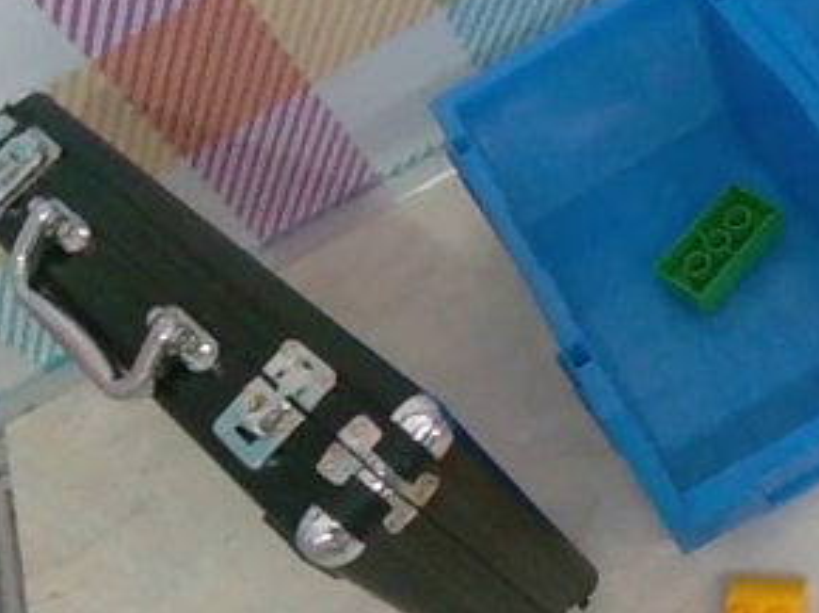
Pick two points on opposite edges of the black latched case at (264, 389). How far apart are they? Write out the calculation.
Real span ≈ 6.1 cm
Edges: (209, 456), (325, 318)
Span in the image = sqrt((325 - 209)^2 + (456 - 318)^2) = 180 px
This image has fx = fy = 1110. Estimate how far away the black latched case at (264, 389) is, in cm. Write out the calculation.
Depth = focal length * real span / span in the image = 1110 * 6.1 / 180 = 37.6 cm
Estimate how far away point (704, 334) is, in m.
0.57
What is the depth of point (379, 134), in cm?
69.3
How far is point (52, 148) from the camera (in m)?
0.47
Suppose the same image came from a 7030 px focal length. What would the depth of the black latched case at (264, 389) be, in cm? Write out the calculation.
Depth = focal length * real span / span in the image = 7030 * 6.1 / 180 = 238.2 cm
